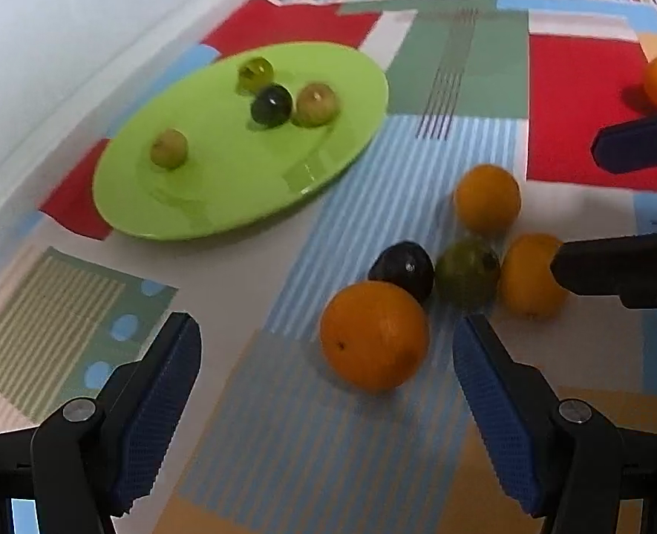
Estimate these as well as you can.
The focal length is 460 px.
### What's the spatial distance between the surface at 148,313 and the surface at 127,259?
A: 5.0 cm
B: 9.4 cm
A

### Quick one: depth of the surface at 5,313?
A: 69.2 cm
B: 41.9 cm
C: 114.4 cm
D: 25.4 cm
D

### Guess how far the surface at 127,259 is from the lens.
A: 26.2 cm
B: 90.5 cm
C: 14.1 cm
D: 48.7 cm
A

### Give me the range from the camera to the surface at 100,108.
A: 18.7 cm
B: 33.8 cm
B

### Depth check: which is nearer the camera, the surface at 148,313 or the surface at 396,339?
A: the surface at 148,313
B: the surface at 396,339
B

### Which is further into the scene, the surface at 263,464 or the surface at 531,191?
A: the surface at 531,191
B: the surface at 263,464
A

